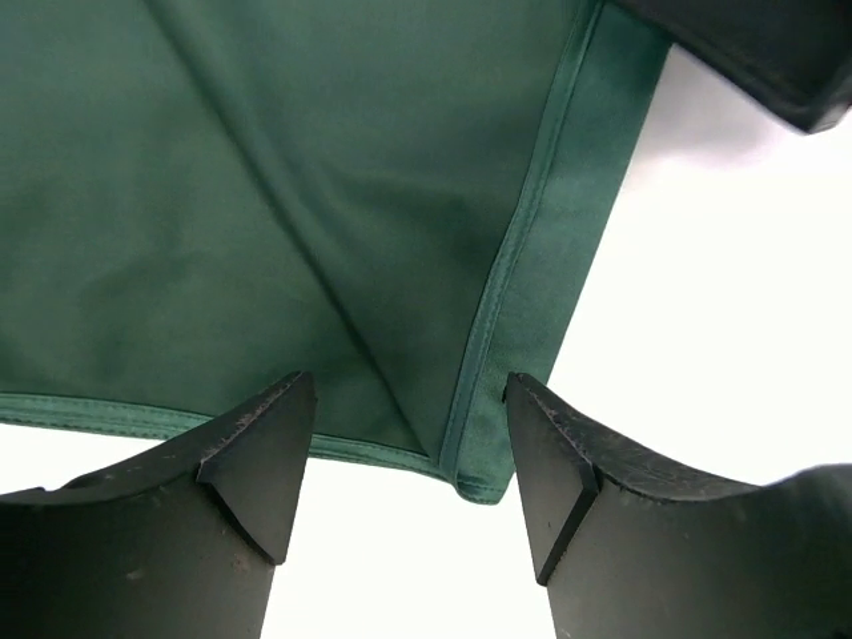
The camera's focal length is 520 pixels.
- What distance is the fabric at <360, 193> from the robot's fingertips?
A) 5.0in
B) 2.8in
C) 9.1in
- B
